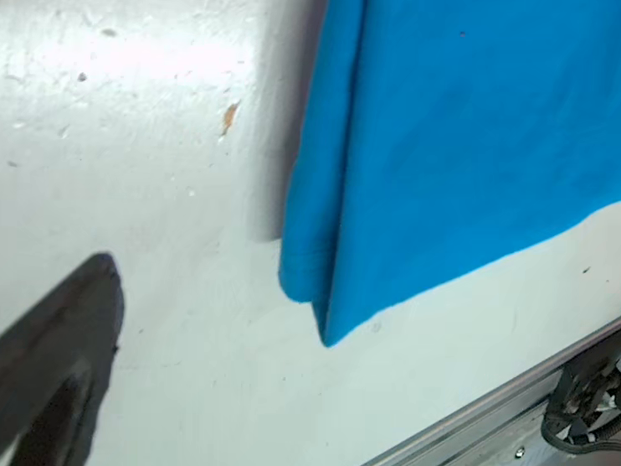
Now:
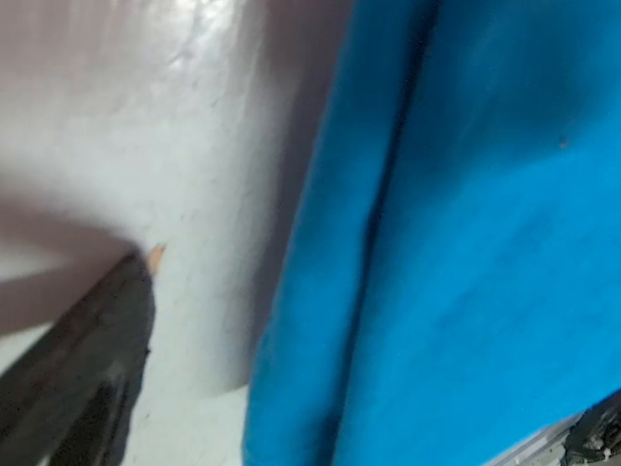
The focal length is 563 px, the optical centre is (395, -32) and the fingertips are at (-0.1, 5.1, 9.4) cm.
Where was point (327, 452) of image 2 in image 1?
[332, 251]
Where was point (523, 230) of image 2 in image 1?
[446, 105]
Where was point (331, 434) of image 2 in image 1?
[334, 239]
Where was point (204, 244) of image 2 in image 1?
[257, 112]
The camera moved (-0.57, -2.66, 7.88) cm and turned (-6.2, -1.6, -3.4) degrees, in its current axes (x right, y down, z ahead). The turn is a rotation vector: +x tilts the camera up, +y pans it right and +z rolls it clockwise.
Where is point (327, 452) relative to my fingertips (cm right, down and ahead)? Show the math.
In image 1: (332, 251)
Lens distortion: small
With the camera's turn undone = (332, 251) rotated by (6.2, 1.6, 3.4) degrees = (336, 174)
Disparity in y = 174 − 452 = -278 px
Pixels from centre = 174 − (-32) = 206 px
Depth = (focal length × move down − pixels from centre × move ahead) / disparity = (563 × (-2.66) − 206 × 7.88) / (-278) = (-1497.58 − 1623.28) / (-278) = -3120.86 / (-278) = 11.2 cm
Right of the camera ≈ -1.4 cm
Down from the camera ≈ 9.0 cm
From the fingertips = (right, down, depth) − fingertips = (-1.4, 9.0, 11.2) − (-0.1, 5.1, 9.4) = (-1.3, 3.9, 1.8) cm
Between the fingers? no
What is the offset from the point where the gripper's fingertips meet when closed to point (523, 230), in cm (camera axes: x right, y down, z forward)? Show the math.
In image 1: (446, 105)
Lens distortion: small
With the camera's turn undone = (446, 105) rotated by (6.2, 1.6, 3.4) degrees = (454, 45)
Disparity in y = 45 − 230 = -185 px
Pixels from centre = 45 − (-32) = 77 px
Depth = (focal length × move down − pixels from centre × move ahead) / disparity = (563 × (-2.66) − 77 × 7.88) / (-185) = (-1497.58 − 606.76) / (-185) = -2104.34 / (-185) = 11.4 cm
Right of the camera ≈ 2.6 cm
Down from the camera ≈ 4.9 cm
From the fingertips = (right, down, depth) − fingertips = (2.6, 4.9, 11.4) − (-0.1, 5.1, 9.4) = (2.7, -0.2, 2.0) cm
Between the fingers? no
